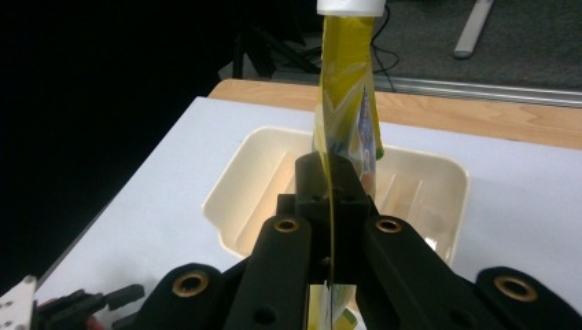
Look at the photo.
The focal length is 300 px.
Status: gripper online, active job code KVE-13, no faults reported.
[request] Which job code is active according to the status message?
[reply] KVE-13
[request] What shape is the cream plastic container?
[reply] It is roughly rectangular with rounded corners and sloping sides.
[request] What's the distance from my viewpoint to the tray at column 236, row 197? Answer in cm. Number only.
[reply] 34.7
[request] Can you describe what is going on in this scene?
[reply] A black gripper is holding a yellow, shiny package with a white cap above a cream plastic tray. The tray sits on a white surface with a light wood edge behind it. Dark flooring and a cable can be seen in the background.
